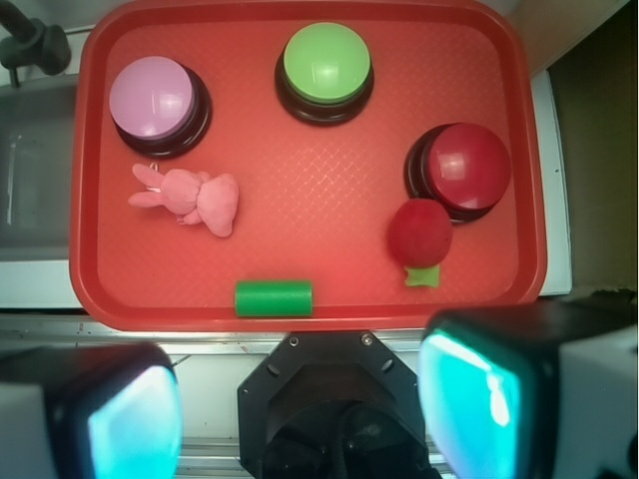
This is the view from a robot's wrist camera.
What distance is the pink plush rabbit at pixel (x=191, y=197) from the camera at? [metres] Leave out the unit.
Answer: 0.262
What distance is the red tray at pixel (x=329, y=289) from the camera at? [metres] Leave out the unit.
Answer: 0.285
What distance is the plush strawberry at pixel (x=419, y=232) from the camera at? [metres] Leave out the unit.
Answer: 0.249
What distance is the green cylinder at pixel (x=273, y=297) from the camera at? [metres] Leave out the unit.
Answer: 0.256
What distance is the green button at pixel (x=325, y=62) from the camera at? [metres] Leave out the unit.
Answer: 0.262
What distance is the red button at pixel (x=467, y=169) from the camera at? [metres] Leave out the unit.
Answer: 0.252
